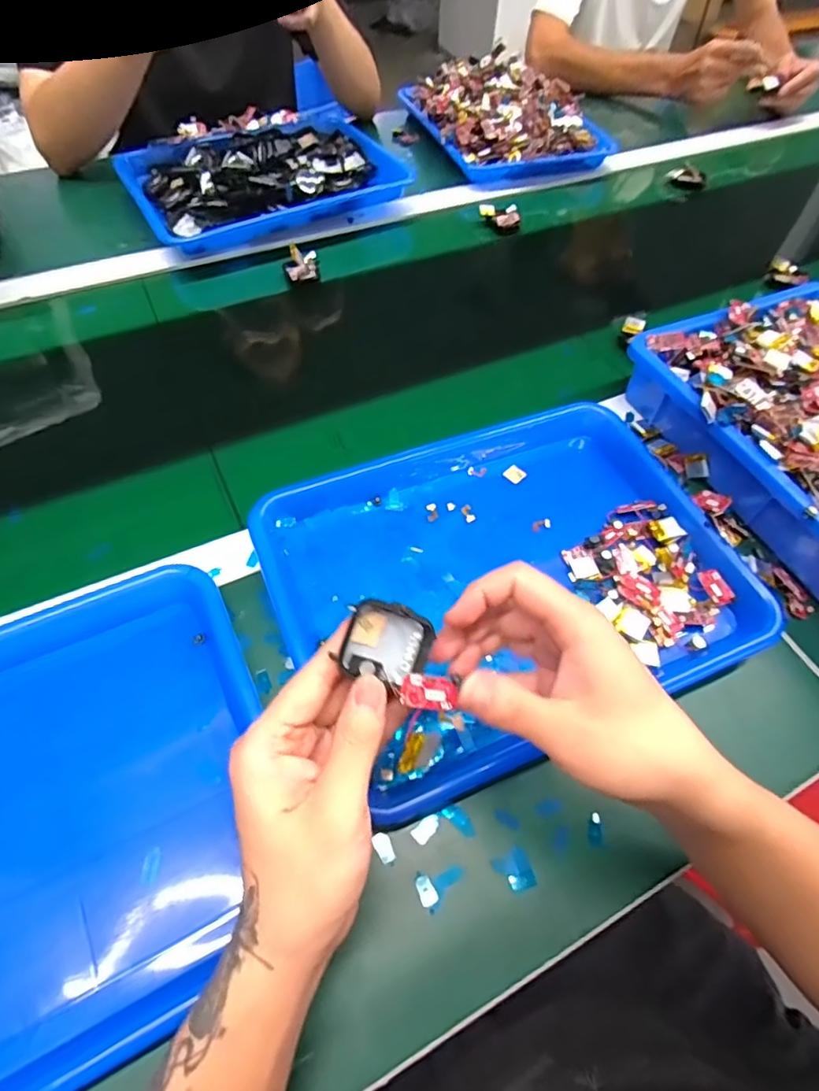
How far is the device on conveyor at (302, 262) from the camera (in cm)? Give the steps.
Opposite edges: (295, 244), (295, 284)
Actual size ≈ 4.6 cm
Apparent size = 284 - 244 = 40 px
Focal length ≈ 550 px
Depth = focal length · actual size / apparent size = 550 · 4.6 / 40 = 63.2 cm
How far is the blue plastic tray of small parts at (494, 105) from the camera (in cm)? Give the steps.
Opposite edges: (399, 91), (616, 150)
Actual size ≈ 32.9 cm
Apparent size = √((616 - 399)² + (150 - 91)²) = 225 px
Depth = focal length · actual size / apparent size = 550 · 32.9 / 225 = 80.4 cm
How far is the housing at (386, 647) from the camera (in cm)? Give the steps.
Opposite edges: (346, 630), (427, 660)
Actual size ≈ 4.1 cm
Apparent size = √((427 - 346)² + (660 - 630)²) = 86 px
Depth = focal length · actual size / apparent size = 550 · 4.1 / 86 = 26.2 cm
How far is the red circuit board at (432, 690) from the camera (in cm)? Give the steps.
Opposite edges: (399, 691), (458, 697)
Actual size ≈ 2.8 cm
Apparent size = √((458 - 399)² + (697 - 691)²) = 59 px
Depth = focal length · actual size / apparent size = 550 · 2.8 / 59 = 26.1 cm
